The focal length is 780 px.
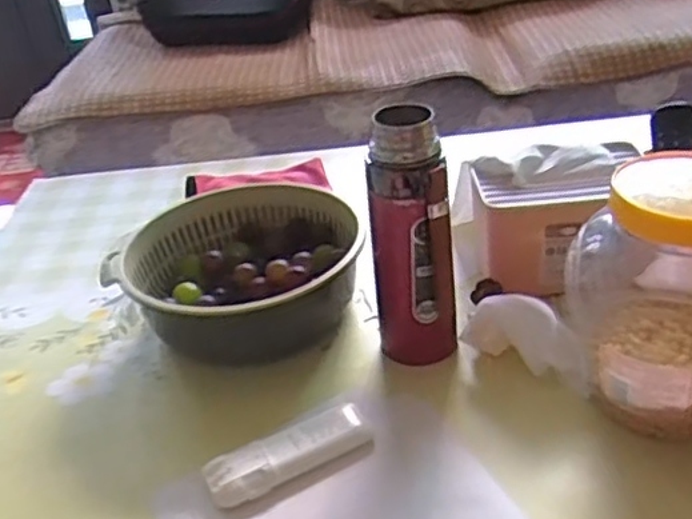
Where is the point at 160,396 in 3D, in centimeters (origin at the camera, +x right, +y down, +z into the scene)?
(-16.0, 11.9, 68.9)

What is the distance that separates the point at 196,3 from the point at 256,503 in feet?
4.61

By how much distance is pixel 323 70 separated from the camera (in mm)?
1493

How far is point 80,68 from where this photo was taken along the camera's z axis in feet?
5.72

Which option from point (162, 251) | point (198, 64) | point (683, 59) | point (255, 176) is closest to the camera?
point (162, 251)

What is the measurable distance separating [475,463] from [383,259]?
178mm

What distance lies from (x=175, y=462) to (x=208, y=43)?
49.67 inches

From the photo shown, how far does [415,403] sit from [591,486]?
0.515 ft

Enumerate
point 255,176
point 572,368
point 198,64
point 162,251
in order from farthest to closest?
point 198,64 > point 255,176 > point 162,251 > point 572,368

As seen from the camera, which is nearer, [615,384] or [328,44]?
[615,384]

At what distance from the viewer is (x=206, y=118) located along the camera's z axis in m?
1.50

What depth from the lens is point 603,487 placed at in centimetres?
53.9

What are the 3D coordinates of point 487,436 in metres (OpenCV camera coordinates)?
(0.108, 0.136, 0.593)

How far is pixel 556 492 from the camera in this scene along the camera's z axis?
0.54 meters

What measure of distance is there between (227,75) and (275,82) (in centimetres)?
11.5

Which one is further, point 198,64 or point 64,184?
point 198,64

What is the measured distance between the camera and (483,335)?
0.67m

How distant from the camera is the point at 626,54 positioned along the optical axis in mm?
1481

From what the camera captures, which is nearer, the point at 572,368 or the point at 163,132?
the point at 572,368

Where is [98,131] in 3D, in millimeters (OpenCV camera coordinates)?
(-468, -242, 1514)

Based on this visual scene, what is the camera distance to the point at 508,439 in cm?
58.9

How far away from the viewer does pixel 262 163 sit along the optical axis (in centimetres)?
107.2

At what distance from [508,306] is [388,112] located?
0.19 metres
